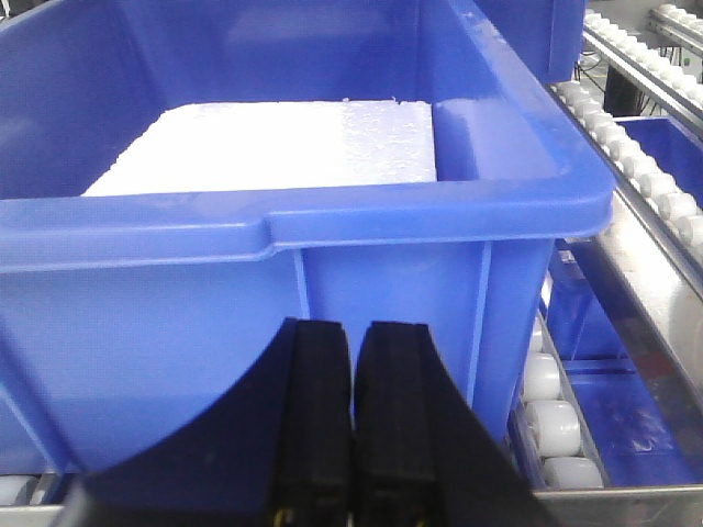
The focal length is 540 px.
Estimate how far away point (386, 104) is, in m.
0.48
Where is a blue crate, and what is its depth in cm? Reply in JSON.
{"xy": [331, 220], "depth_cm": 16.9}
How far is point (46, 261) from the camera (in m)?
0.17
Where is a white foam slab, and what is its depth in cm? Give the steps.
Location: (276, 148)
Edges: (125, 150), (433, 139)
Span in pixels = √((433 - 125)² + (150 - 139)²) = 308 px
Real span ≈ 25.2 cm
Distance from the camera = focal length × real span / span in pixels = 540 × 25.2 / 308 = 44.2 cm
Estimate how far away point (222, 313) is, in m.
0.21
